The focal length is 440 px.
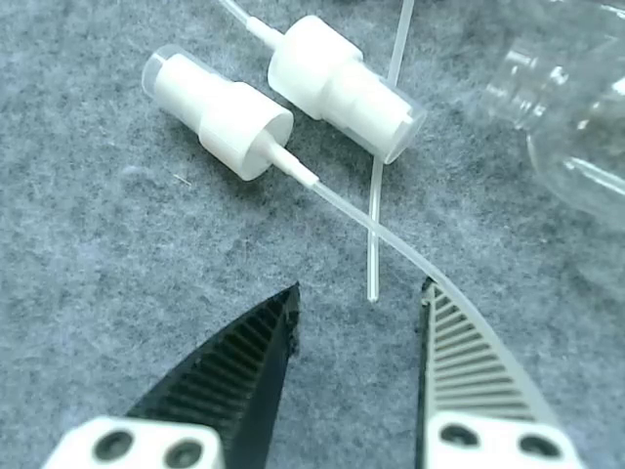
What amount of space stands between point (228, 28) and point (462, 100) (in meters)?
0.075

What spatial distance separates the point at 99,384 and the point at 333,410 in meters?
0.074

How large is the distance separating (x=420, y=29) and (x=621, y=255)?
86 millimetres

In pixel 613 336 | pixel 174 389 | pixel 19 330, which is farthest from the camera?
pixel 19 330

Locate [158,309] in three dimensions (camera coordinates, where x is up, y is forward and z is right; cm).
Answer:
(-2.3, 13.8, -4.8)

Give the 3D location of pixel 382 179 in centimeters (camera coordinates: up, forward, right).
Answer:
(1.6, 13.2, 2.1)

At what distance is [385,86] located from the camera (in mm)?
118

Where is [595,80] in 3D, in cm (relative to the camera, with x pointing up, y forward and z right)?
(4.4, 12.5, 8.1)

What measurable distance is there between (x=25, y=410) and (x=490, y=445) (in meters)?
0.142

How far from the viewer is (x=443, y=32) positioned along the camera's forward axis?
13.1 cm

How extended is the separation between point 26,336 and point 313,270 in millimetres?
96

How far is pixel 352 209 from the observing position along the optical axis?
0.132m

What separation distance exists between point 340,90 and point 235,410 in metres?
0.082

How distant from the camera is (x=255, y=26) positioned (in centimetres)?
13.7

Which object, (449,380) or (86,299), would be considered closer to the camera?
(449,380)

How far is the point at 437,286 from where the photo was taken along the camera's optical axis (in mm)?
122

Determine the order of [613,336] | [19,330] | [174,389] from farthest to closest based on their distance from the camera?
[19,330] → [613,336] → [174,389]

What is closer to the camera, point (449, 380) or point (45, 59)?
point (449, 380)

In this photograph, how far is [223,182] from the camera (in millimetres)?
137

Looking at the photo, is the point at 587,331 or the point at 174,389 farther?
the point at 587,331

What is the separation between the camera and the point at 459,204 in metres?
0.129

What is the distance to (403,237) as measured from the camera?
0.427 feet

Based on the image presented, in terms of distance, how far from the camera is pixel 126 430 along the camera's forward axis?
0.076 metres
